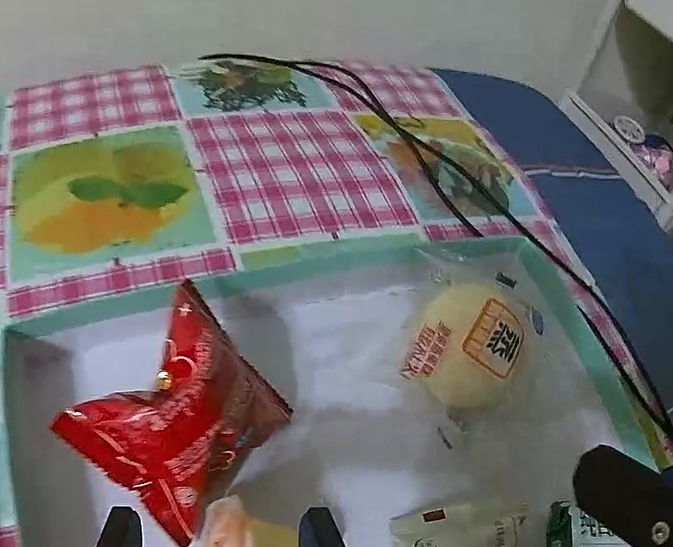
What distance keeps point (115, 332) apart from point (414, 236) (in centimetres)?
18.8

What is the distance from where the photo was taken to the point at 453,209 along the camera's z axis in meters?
0.335

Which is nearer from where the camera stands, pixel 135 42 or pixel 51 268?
pixel 51 268

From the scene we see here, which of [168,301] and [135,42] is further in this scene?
[135,42]

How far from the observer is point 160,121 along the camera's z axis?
12.94 inches

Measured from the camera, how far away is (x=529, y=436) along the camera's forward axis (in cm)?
24.2

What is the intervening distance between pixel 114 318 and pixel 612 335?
313 millimetres

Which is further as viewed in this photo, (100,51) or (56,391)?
(100,51)

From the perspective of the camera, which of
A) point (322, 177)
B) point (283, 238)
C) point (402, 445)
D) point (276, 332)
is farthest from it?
point (322, 177)

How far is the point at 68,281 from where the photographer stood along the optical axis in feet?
0.767

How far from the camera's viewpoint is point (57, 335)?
0.197m

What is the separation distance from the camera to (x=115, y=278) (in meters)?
0.243

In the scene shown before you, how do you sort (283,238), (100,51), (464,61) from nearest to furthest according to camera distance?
(283,238), (100,51), (464,61)

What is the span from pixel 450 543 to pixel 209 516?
0.319 ft

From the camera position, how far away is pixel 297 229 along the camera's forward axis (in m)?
0.291

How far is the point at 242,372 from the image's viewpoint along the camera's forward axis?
18.7 centimetres

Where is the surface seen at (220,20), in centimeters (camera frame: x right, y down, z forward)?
(-8.2, -22.1, 38.5)

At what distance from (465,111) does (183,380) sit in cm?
38.1

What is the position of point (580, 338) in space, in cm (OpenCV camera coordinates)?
(14.4, 2.9, 27.0)

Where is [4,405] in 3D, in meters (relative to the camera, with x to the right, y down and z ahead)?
(-0.126, 0.046, 0.157)

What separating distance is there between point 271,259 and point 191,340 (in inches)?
4.20

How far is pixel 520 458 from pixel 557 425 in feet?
0.121

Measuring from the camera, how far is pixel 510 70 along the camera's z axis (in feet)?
1.801
